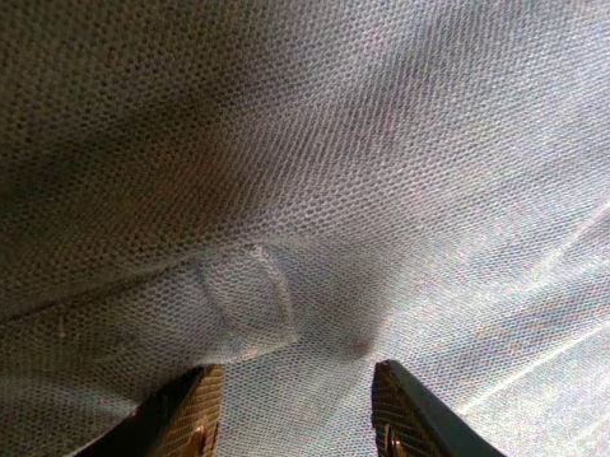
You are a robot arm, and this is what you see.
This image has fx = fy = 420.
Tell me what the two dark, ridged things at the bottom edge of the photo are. They look like the tips of the gripper's two fingers.
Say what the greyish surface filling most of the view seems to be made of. Woven fabric
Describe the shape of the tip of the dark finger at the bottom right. It is a blunt, narrow tip that widens toward the bottom of the photo.
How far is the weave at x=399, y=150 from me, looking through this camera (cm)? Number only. 8.6
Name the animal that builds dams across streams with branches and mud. The beaver
